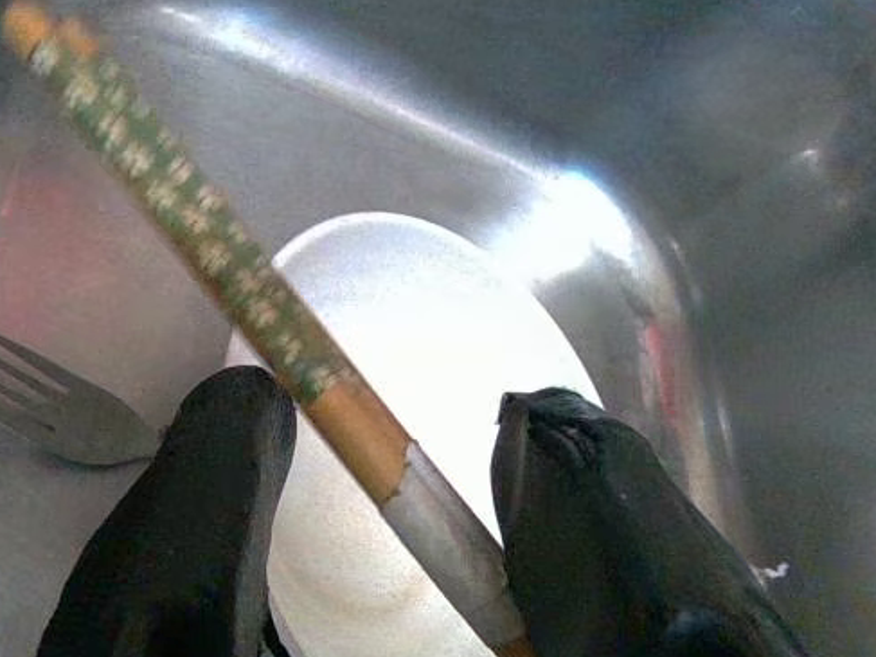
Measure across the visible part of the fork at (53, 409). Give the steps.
Real span ≈ 2.2 cm
Edges: (35, 444), (73, 375)
Span in pixels = √((73 − 35)² + (444 − 375)²) = 79 px
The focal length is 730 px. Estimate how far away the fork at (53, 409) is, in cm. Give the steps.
Distance = focal length × real span ÷ span in pixels = 730 × 2.2 ÷ 79 = 20.3 cm
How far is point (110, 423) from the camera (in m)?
0.20
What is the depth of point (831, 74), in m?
0.26
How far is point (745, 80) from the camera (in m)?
0.27
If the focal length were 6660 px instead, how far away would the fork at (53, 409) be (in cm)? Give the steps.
Distance = focal length × real span ÷ span in pixels = 6660 × 2.2 ÷ 79 = 185.5 cm
